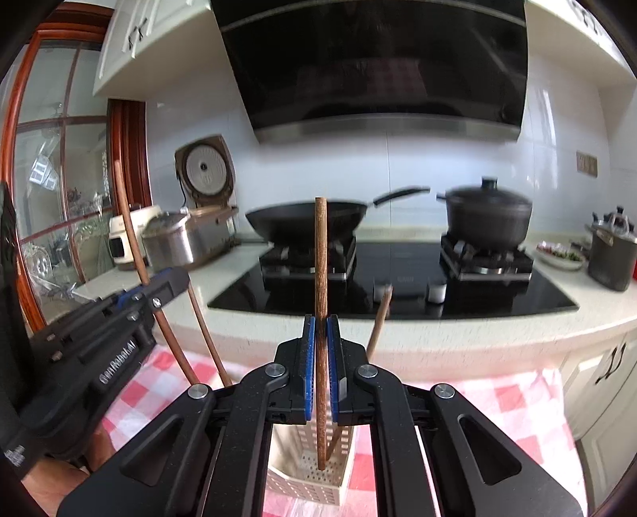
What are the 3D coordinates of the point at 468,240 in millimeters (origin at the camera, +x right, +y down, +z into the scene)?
(336, -50, 484)

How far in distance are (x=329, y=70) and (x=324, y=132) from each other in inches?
8.37

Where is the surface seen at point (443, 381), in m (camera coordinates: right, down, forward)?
(0.205, 0.198, 0.338)

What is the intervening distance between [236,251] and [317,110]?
549 mm

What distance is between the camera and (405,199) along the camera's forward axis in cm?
80.1

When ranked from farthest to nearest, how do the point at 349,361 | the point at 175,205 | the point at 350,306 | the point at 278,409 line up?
the point at 175,205 → the point at 350,306 → the point at 349,361 → the point at 278,409

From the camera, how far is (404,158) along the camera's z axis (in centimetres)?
75.1

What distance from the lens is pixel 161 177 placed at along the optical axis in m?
1.002

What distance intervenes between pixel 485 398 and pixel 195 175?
110.0 centimetres

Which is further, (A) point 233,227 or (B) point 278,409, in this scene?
(A) point 233,227

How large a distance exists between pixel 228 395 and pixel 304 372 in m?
0.028

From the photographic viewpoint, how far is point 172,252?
63.9cm

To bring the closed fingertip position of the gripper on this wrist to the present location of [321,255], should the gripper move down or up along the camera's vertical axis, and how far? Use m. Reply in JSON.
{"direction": "up", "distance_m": 0.040}

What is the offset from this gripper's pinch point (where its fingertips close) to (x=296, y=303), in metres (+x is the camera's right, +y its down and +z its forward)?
(-0.046, 0.041, 0.338)

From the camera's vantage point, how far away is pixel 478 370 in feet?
1.026

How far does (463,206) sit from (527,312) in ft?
0.856

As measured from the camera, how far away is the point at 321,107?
63.2cm

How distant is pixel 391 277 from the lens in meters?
0.534

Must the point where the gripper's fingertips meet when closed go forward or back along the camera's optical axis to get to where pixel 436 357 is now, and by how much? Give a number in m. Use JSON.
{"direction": "forward", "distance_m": 0.177}

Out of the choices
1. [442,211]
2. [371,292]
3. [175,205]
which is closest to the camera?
[371,292]

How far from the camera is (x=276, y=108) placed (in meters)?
0.650

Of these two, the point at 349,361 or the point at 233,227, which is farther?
the point at 233,227

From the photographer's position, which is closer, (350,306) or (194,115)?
(350,306)

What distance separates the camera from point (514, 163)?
64.3cm

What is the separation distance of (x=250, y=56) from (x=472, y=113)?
681mm

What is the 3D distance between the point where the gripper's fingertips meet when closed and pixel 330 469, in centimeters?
23.5

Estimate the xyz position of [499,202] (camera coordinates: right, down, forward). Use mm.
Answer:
(374, -127, 403)
